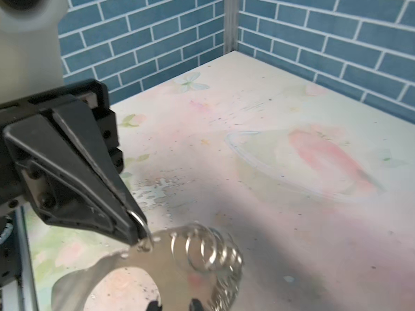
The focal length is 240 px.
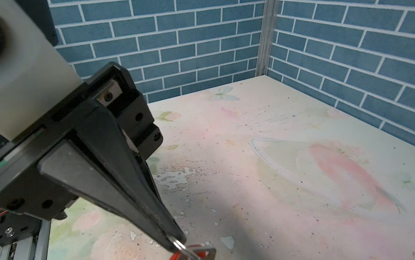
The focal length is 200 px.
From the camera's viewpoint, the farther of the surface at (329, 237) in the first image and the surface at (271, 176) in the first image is the surface at (271, 176) in the first image.
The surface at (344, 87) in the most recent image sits 62 cm from the camera.
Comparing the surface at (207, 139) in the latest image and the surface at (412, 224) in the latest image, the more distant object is the surface at (207, 139) in the latest image.
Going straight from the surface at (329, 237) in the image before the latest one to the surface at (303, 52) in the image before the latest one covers 49 cm.
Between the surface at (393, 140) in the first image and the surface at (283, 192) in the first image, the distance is 24 cm.
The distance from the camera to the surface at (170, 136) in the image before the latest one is 53 cm.
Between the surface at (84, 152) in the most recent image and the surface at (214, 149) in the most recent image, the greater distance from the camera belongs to the surface at (214, 149) in the most recent image.
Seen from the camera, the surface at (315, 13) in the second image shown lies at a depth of 65 cm.
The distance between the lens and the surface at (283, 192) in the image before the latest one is 42 cm.
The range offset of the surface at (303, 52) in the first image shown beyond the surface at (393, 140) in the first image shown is 18 cm.
